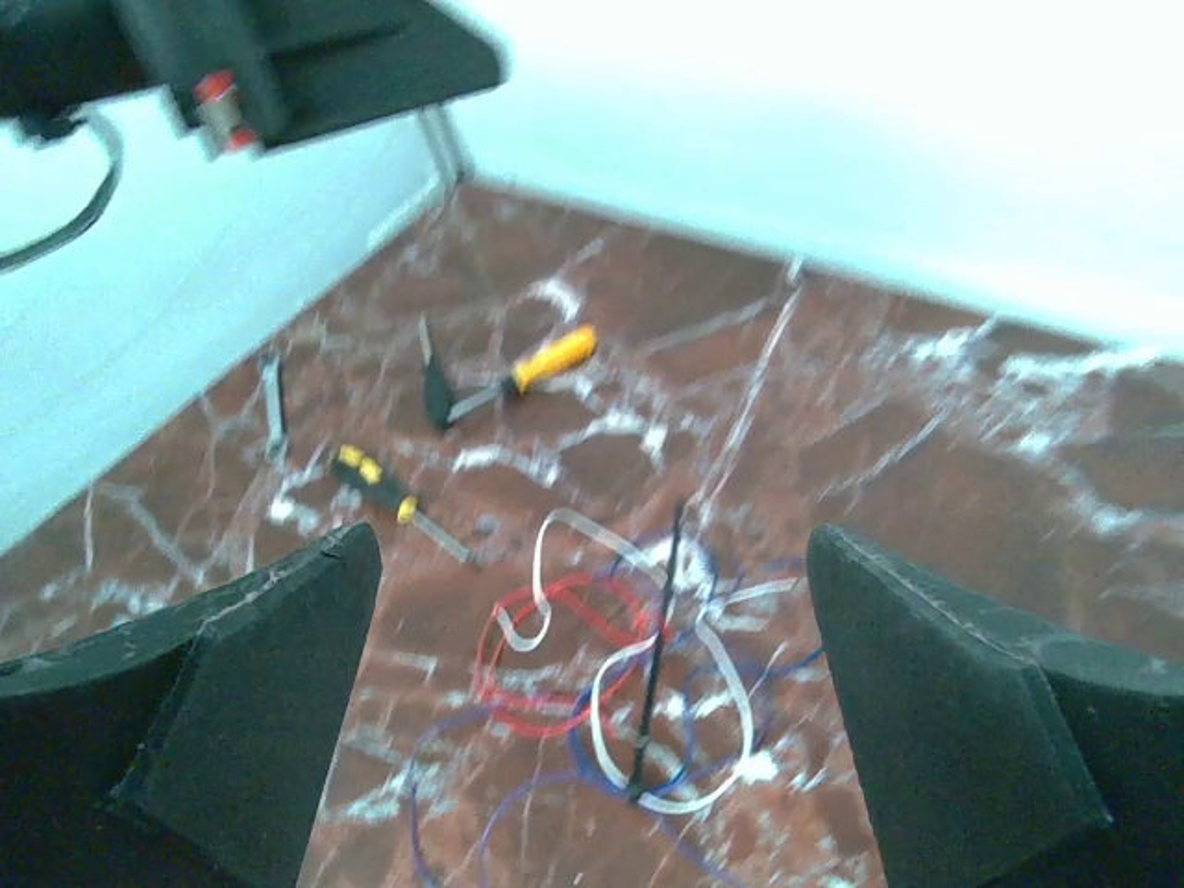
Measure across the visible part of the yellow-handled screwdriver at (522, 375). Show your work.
Actual size ≈ 13.3 cm
Opposite edges: (446, 417), (596, 335)
Size in the image = √((596 − 446)² + (417 − 335)²) = 171 px
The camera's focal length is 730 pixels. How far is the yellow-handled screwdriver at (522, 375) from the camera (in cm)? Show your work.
Depth = focal length × actual size ÷ size in the image = 730 × 13.3 ÷ 171 = 56.8 cm
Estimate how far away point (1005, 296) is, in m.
0.524
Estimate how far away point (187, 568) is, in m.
0.526
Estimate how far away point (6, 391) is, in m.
0.585
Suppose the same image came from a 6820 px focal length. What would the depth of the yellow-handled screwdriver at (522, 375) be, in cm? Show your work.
Depth = focal length × actual size ÷ size in the image = 6820 × 13.3 ÷ 171 = 530.4 cm
